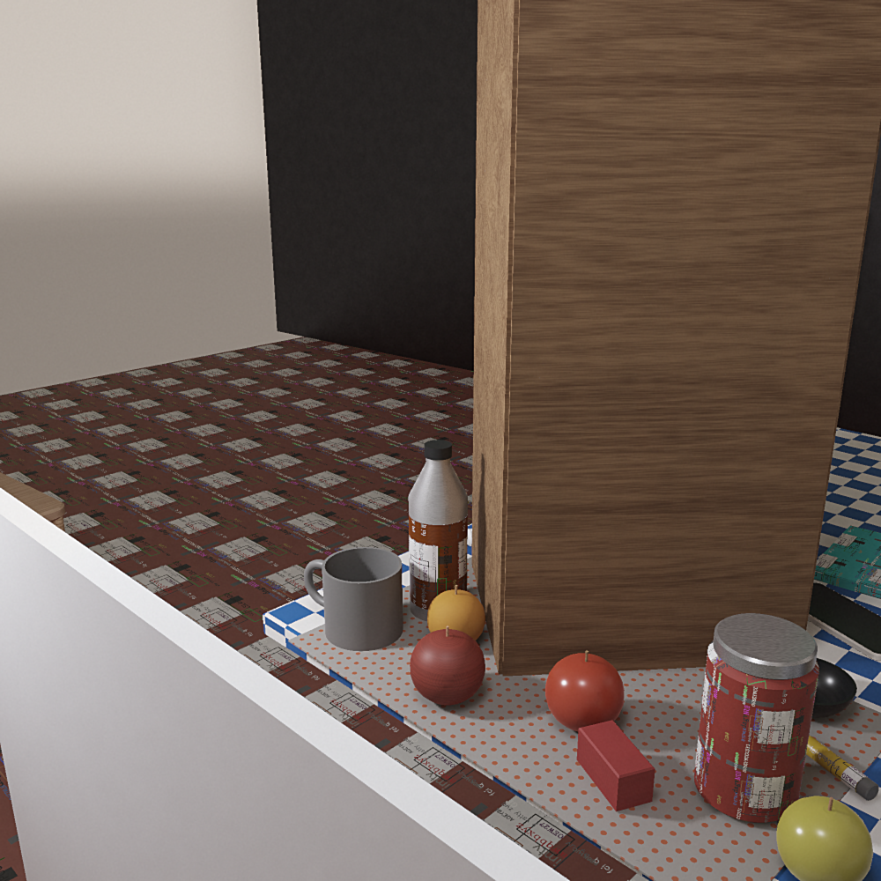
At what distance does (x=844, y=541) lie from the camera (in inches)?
46.20

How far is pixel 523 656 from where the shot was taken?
2.947 ft

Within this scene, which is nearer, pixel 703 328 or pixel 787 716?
pixel 787 716

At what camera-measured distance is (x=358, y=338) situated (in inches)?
228.26

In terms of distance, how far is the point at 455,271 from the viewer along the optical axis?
5148 mm

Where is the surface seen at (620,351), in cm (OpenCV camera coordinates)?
(16.1, -8.0, 80.3)

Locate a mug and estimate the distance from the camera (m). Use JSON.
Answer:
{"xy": [359, 603], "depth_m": 0.929}

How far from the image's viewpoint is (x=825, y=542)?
120.0cm

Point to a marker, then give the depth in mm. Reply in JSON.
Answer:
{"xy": [841, 769], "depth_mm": 752}

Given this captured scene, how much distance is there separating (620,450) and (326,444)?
3.27m

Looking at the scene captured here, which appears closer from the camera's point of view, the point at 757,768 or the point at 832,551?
the point at 757,768

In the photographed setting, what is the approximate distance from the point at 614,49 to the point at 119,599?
55.7 cm

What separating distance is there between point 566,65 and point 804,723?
54.7cm

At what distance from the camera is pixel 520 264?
771 millimetres

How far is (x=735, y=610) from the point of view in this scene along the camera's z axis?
900 millimetres

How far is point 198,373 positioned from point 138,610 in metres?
4.85

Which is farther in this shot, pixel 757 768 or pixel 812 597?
pixel 812 597

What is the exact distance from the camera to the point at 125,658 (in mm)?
570

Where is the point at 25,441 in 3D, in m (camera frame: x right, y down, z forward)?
(-1.878, 0.006, 4.069)
